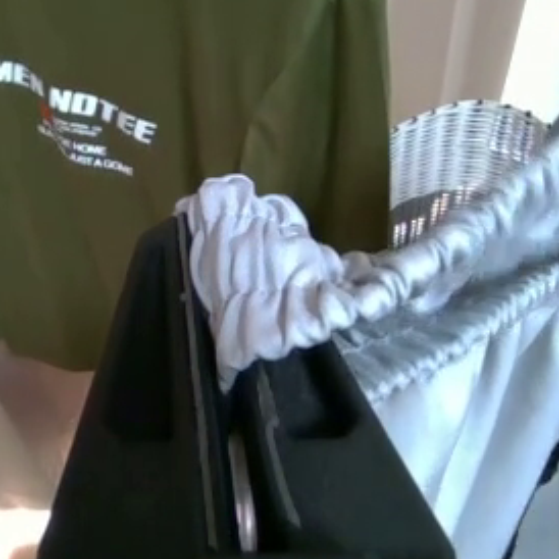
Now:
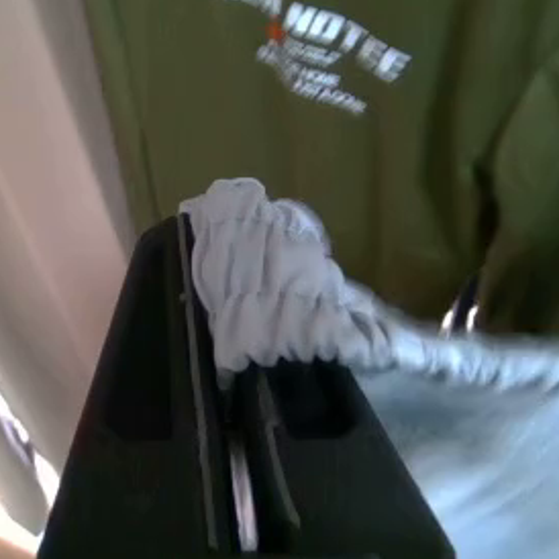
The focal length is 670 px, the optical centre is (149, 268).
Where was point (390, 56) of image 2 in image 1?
[140, 125]
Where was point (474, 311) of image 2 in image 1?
hidden
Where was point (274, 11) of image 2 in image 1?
[39, 94]
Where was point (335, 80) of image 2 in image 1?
[102, 150]
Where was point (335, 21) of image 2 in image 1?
[90, 100]
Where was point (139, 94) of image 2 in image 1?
out of view
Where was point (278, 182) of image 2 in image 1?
[78, 244]
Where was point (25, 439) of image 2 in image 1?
out of view
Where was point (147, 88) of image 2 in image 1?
out of view
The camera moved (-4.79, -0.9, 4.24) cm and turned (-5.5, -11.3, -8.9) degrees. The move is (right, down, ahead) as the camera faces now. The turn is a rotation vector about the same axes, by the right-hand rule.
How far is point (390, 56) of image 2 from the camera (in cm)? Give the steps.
Match in image 1: (140, 125)
Lens distortion: small
With the camera's turn undone = (140, 125) rotated by (5.5, 11.3, 8.9) degrees = (303, 63)
Parallax in x = 303 − 390 = -87 px
Pixels from centre = 303 − 149 = 154 px
Depth = (focal length × move right − pixels from centre × move ahead) / parallax = (670 × (-4.79) − 154 × 4.24) / (-87) = (-3209.3 − 652.96) / (-87) = -3862.26 / (-87) = 44.4 cm
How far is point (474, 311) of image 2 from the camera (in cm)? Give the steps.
Match in image 1: hidden, so can't triangulate
Depth by eye ≈ 53.0 cm
